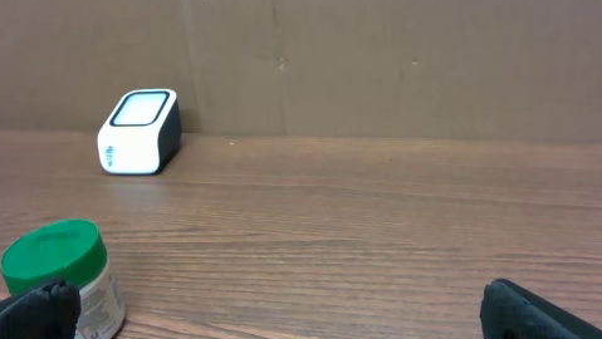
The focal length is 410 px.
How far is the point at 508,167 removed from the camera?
1.712 ft

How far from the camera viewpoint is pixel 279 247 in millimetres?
406

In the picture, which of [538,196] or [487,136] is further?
[487,136]

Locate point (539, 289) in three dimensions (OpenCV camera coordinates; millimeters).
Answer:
(194, 97, 341)

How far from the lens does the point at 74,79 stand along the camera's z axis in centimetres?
70.8

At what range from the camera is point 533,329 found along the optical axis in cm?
7.9

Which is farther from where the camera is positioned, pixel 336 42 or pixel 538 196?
pixel 336 42

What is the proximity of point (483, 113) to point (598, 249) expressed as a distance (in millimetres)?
250

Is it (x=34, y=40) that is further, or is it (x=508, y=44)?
(x=34, y=40)

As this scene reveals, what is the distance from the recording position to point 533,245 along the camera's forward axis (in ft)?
1.278

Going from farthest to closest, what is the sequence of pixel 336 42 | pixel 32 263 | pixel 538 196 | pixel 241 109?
pixel 241 109, pixel 336 42, pixel 538 196, pixel 32 263

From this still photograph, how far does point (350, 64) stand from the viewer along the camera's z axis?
0.584m

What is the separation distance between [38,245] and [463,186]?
0.432m

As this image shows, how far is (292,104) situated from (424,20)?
224 millimetres

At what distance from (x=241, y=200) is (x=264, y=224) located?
0.194 ft

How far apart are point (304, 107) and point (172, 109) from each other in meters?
0.198

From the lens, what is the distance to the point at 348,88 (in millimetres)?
601

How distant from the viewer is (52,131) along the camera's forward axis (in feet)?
2.458

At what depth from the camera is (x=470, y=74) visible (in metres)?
0.556

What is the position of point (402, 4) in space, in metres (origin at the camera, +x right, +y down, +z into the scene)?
(0.135, -0.219, 0.531)

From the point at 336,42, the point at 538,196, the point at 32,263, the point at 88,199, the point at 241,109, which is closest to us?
the point at 32,263

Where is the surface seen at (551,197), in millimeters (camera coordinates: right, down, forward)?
(275, 31, 457)

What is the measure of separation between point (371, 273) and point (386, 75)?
12.40 inches
